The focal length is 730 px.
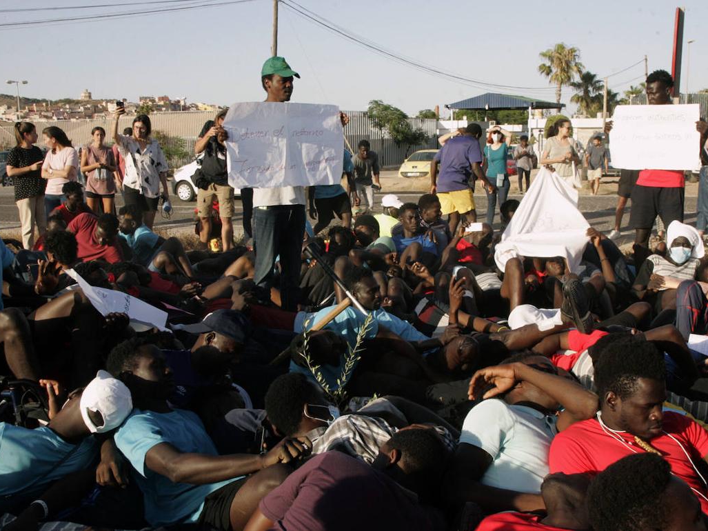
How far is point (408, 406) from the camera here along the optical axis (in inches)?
153

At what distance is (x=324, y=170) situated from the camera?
663 centimetres

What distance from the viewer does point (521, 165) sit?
64.5 feet

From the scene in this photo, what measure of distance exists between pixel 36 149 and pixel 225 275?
4.12 m

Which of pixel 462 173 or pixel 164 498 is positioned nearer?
pixel 164 498

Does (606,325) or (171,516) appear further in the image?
(606,325)

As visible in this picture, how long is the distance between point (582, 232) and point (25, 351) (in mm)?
5241

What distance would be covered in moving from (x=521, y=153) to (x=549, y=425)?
16.3 meters

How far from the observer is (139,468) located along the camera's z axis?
11.0ft

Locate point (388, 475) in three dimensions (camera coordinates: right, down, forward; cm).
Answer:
(14, 88, 305)

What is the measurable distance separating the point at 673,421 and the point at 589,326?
150cm

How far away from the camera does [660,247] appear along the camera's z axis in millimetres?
6957

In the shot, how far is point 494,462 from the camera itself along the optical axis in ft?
11.1

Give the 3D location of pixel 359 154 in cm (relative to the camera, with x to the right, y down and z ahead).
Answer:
(11, -217, 1421)

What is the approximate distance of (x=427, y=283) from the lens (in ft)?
23.3

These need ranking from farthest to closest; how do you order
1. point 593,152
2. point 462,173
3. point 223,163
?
point 593,152 → point 462,173 → point 223,163

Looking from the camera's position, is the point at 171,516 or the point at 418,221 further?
the point at 418,221

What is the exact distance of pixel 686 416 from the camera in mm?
3456

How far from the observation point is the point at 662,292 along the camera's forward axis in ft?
21.2

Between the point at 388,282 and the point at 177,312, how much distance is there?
1854 millimetres

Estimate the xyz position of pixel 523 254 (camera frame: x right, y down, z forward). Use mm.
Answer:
(1669, -105, 7204)

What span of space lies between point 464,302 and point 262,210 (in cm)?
193

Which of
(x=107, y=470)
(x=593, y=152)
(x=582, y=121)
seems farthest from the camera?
(x=582, y=121)
